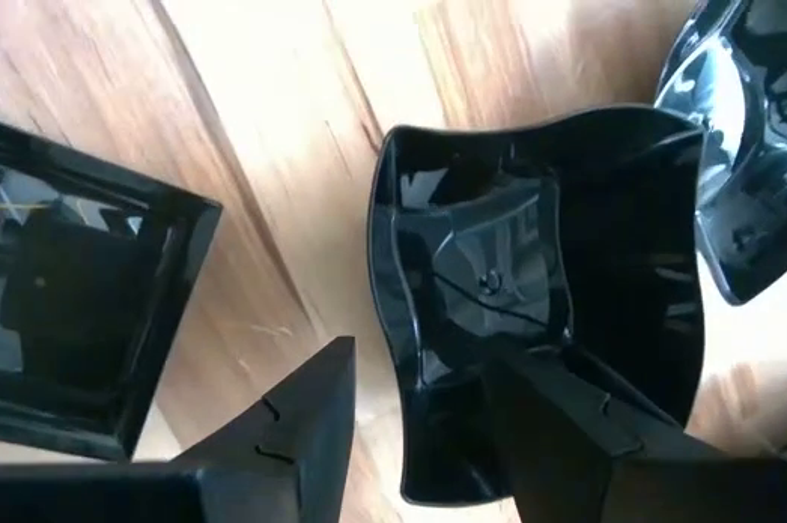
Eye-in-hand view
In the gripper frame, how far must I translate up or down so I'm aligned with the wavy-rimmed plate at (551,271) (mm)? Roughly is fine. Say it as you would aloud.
thirteen millimetres up
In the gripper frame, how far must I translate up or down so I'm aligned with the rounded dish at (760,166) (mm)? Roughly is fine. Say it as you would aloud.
thirty-five millimetres up
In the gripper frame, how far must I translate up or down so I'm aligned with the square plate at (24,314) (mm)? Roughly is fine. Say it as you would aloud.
ten millimetres up
